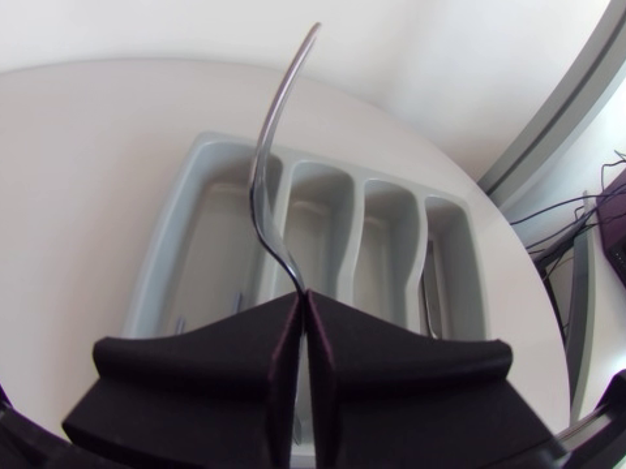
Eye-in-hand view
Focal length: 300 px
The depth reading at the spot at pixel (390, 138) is 42 cm.
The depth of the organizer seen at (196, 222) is 26 cm.
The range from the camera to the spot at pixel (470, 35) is 40 cm.
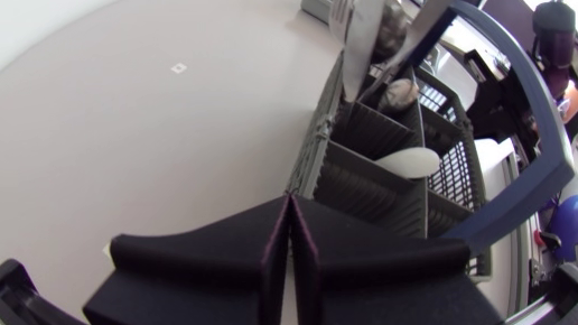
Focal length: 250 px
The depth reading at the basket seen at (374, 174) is 18 cm.
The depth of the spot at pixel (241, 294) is 4 cm.
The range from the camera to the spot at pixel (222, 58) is 33 cm.
